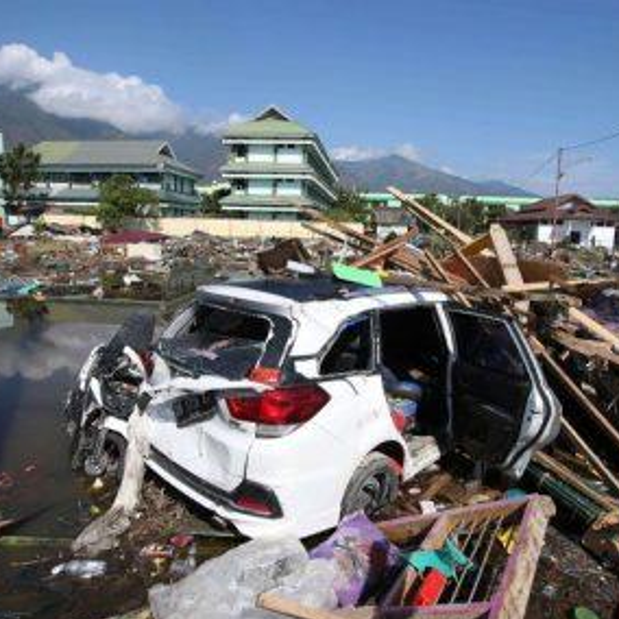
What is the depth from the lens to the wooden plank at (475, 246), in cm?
639.1
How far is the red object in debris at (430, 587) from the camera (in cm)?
334.4
